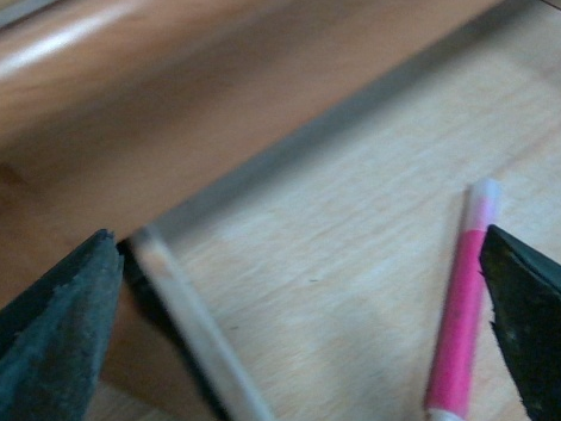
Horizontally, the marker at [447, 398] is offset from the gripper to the right.
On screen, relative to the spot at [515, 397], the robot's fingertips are higher.
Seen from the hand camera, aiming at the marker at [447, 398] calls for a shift down.
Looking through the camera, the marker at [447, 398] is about 20.4 centimetres away.
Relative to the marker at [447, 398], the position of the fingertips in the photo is higher.
